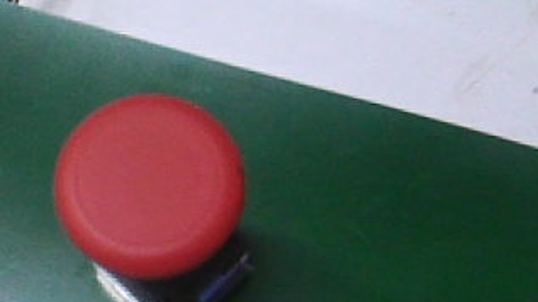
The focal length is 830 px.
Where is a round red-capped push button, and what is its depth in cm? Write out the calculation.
Location: (150, 168)
Edge pixels: (55, 187), (243, 187)
Apparent span = 243 - 55 = 188 px
Real span ~ 3.7 cm
Depth = focal length * real span / apparent span = 830 * 3.7 / 188 = 16.3 cm
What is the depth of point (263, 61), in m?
0.328
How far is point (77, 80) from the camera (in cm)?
25.0
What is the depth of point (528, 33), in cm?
32.9
